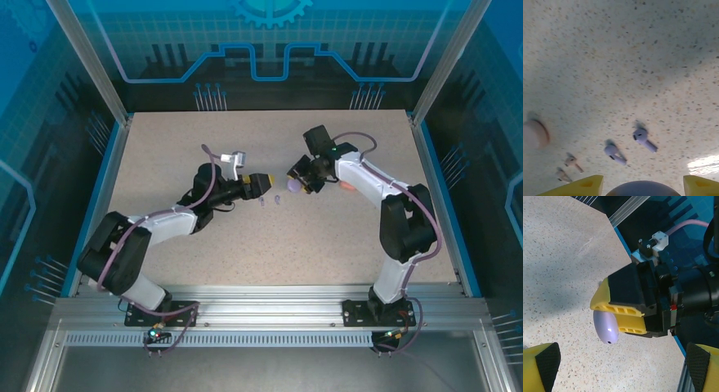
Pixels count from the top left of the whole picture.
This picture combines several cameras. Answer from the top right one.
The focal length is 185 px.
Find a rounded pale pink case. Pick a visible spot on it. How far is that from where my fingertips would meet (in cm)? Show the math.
Where the fingertips would meet: pixel (644, 183), depth ≈ 9.3 cm
Rounded pale pink case: pixel (534, 133), depth ≈ 28.0 cm
Ahead = object depth - fingertip depth = 28.0 - 9.3 = 18.7 cm
Right of the fingertips ≈ -16.6 cm
Down from the fingertips ≈ -0.6 cm
Total distance = √(ahead² + right² + down²) = √(18.7² + (-16.6)² + (-0.6)²) = 25.0 cm
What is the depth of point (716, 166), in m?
0.177
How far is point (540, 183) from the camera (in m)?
0.388
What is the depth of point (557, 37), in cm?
20.6
